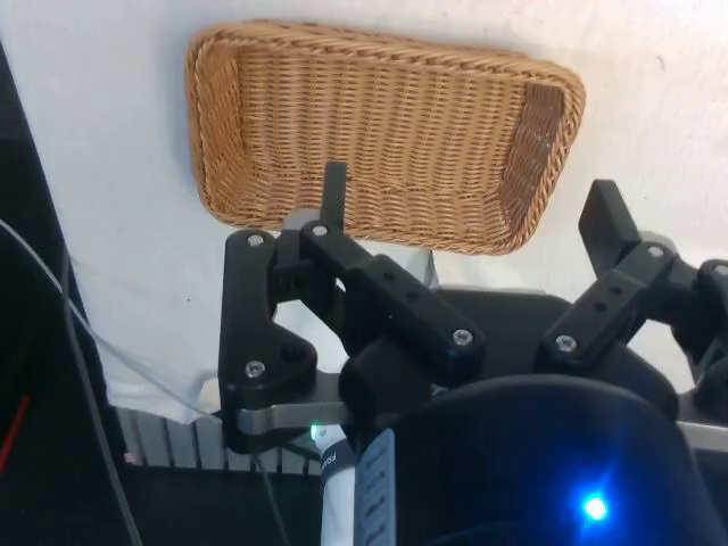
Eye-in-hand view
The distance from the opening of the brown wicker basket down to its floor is 5.6 centimeters.
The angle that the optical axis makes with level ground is 45°.
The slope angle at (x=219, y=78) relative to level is 71°.
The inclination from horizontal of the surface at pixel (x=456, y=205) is 70°.
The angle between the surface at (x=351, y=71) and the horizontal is 2°.
